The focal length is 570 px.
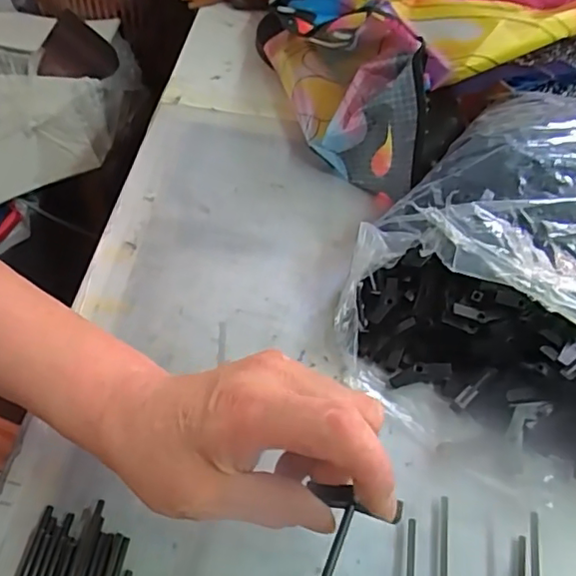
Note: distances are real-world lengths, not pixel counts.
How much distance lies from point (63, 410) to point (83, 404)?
0.014 metres

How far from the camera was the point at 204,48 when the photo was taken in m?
0.649

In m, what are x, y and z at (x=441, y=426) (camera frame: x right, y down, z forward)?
(0.099, 0.090, 0.377)

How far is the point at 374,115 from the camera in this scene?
0.465m

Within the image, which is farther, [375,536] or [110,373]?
[375,536]

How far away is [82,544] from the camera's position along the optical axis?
0.300 m

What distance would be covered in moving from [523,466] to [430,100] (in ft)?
1.152

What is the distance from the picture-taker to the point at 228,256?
447 mm

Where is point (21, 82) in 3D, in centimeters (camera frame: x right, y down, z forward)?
(-39.9, -30.7, 82.0)

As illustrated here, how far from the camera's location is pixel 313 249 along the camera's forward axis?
1.517 ft

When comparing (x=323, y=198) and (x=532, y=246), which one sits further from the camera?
(x=323, y=198)

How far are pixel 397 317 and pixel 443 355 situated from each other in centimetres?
3.9

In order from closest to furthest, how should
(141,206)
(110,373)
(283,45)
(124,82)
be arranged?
(110,373), (141,206), (283,45), (124,82)

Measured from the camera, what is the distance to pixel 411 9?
53.9cm

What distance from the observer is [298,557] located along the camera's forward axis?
12.36 inches

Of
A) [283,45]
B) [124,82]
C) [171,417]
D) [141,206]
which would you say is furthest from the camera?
[124,82]

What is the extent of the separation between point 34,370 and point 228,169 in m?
0.290

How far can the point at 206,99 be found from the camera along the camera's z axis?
57.1 centimetres

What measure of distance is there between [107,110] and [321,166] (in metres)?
0.488

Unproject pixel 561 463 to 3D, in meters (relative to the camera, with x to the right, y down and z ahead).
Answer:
(0.169, 0.109, 0.364)

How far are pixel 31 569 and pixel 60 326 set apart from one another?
12.6 cm

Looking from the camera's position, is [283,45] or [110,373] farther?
[283,45]

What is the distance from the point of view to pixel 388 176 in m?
0.489
